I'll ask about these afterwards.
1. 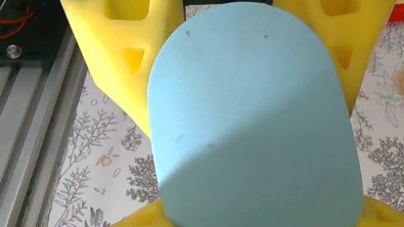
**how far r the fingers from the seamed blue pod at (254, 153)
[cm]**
around 2.6 cm

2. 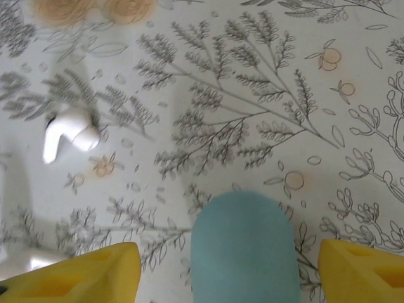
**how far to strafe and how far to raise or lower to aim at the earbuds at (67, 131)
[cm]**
left by 7.8 cm and up by 2.4 cm

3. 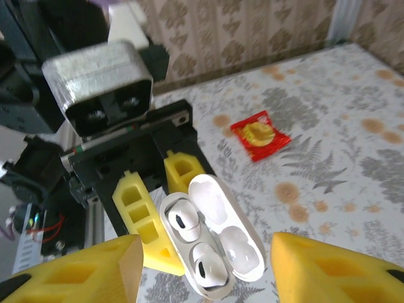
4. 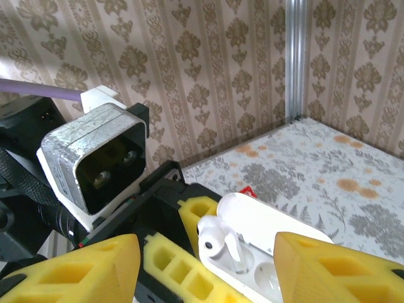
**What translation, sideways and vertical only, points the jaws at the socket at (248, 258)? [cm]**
right by 2.0 cm and down by 2.2 cm

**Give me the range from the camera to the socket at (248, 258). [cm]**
around 11.5 cm

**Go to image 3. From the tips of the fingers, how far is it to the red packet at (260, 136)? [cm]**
around 41.7 cm

